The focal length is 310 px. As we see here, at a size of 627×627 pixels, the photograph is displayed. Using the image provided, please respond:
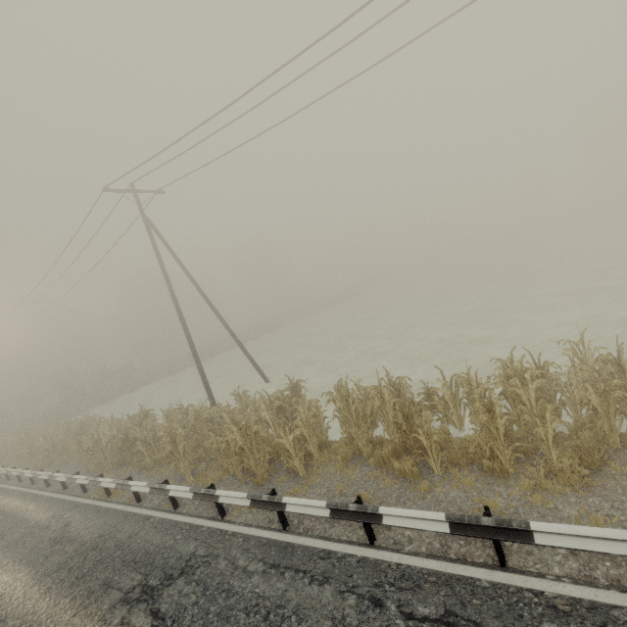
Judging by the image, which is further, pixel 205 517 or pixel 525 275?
pixel 525 275

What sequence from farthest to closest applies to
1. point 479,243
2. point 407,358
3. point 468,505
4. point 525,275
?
point 479,243 > point 525,275 > point 407,358 > point 468,505

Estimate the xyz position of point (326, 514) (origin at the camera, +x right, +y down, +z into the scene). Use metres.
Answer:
(0.23, 3.54, 5.51)

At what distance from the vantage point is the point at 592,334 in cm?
1171

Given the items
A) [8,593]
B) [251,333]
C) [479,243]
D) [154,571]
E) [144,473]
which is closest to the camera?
[154,571]

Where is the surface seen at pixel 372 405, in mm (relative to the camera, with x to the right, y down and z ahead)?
(1805, 2789, 9547)

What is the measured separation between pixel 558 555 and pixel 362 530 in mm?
2978

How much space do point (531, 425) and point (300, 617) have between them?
5.62m

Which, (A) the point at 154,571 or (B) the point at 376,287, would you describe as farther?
(B) the point at 376,287

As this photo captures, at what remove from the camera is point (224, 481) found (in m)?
9.32

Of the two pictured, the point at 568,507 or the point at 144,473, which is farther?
the point at 144,473

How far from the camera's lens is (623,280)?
16.6 metres

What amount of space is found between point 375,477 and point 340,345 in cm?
1732

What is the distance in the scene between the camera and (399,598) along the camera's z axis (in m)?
4.32

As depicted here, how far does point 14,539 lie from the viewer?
981 centimetres

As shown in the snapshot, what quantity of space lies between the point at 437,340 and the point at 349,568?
46.7 ft

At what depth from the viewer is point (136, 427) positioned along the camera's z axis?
12.4 meters
